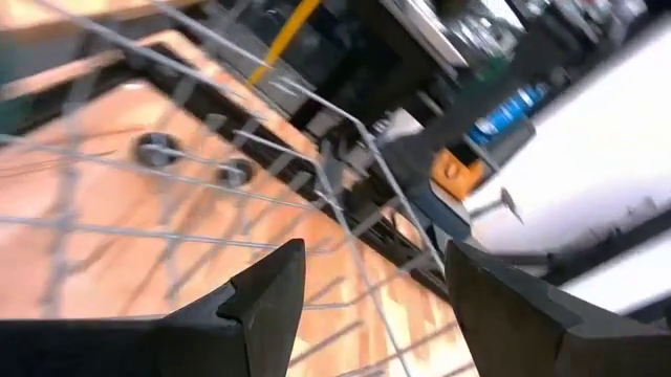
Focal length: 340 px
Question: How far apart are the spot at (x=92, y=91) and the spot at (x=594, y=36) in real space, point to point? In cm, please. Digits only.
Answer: 56.0

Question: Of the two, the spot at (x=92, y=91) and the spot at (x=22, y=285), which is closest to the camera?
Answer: spot at (x=22, y=285)

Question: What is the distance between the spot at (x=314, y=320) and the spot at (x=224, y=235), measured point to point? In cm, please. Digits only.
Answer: 13.2

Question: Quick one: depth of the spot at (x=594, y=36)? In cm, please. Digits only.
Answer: 39.2

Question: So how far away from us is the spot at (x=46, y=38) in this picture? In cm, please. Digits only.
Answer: 35.1

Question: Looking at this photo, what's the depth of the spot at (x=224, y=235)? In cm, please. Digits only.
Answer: 35.1

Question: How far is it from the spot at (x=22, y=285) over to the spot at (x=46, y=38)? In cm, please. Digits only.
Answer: 28.2

